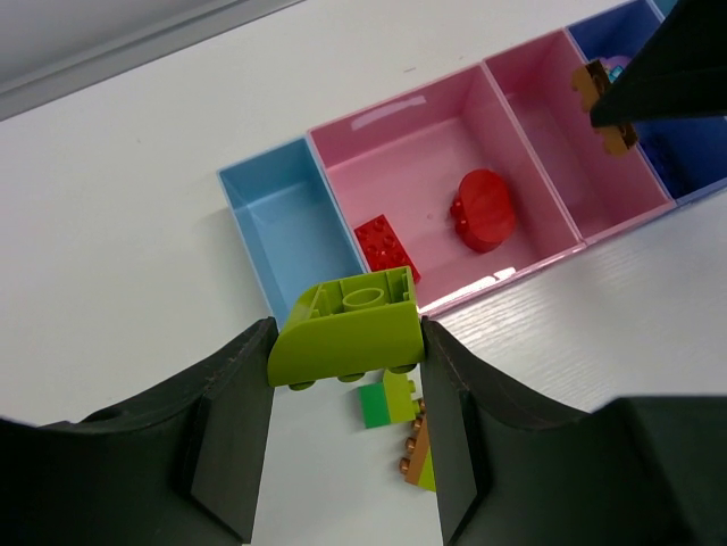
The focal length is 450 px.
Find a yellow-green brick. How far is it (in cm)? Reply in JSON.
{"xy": [348, 325], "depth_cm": 12.4}
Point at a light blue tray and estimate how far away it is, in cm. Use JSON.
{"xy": [273, 216], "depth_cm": 39.5}
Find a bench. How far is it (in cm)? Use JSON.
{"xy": [125, 262], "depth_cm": 39.3}
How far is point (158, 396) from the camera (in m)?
0.084
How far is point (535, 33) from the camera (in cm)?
43.5
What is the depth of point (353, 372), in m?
0.128
